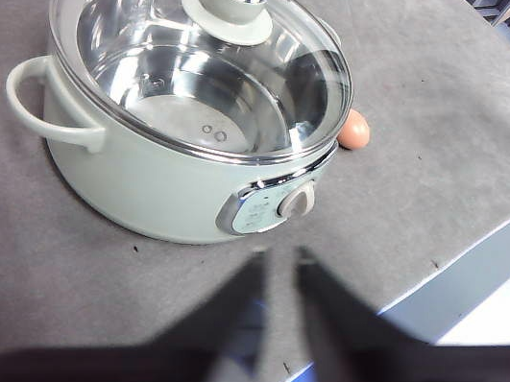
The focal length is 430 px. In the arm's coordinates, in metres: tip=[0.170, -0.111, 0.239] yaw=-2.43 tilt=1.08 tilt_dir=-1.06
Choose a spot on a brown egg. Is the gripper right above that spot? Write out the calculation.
Brown egg: pixel (353, 137)
Spot straight below the gripper: below the image
Offset right in the image: about 0.175 m
Offset up in the image: about 0.313 m
Image right, in the arm's axes = (cos(yaw), sin(yaw)) = (cos(-2.43), sin(-2.43)) = (-0.757, -0.653)
Image up, in the arm's axes = (-sin(yaw), cos(yaw)) = (0.653, -0.757)
Move = offset right * image right + offset up * image up = 0.175 * (-0.757, -0.653) + 0.313 * (0.653, -0.757) = (0.072, -0.351) m
Target = tip + move = (0.170, -0.111) + (0.072, -0.351) = (0.242, -0.462) m
Length of the move = sqrt(0.072^2 + (-0.351)^2) = 0.358 m
Lined up (within 0.02 m)? 0.358 >= 0.02, so no
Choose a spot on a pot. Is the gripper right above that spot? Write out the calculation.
Pot: pixel (197, 99)
Spot straight below the gripper: below the image
Offset right in the image: about -0.019 m
Offset up in the image: about 0.301 m
Image right, in the arm's axes = (cos(yaw), sin(yaw)) = (cos(-2.43), sin(-2.43)) = (-0.757, -0.653)
Image up, in the arm's axes = (-sin(yaw), cos(yaw)) = (0.653, -0.757)
Move = offset right * image right + offset up * image up = -0.019 * (-0.757, -0.653) + 0.301 * (0.653, -0.757) = (0.211, -0.215) m
Target = tip + move = (0.170, -0.111) + (0.211, -0.215) = (0.381, -0.326) m
Length of the move = sqrt(0.211^2 + (-0.215)^2) = 0.301 m
Lined up (within 0.02 m)? 0.301 >= 0.02, so no
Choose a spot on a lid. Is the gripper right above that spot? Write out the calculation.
Lid: pixel (184, 44)
Spot straight below the gripper: below the image
Offset right in the image: about -0.045 m
Offset up in the image: about 0.311 m
Image right, in the arm's axes = (cos(yaw), sin(yaw)) = (cos(-2.43), sin(-2.43)) = (-0.757, -0.653)
Image up, in the arm's axes = (-sin(yaw), cos(yaw)) = (0.653, -0.757)
Move = offset right * image right + offset up * image up = -0.045 * (-0.757, -0.653) + 0.311 * (0.653, -0.757) = (0.237, -0.206) m
Target = tip + move = (0.170, -0.111) + (0.237, -0.206) = (0.407, -0.317) m
Length of the move = sqrt(0.237^2 + (-0.206)^2) = 0.314 m
Lined up (within 0.02 m)? 0.314 >= 0.02, so no
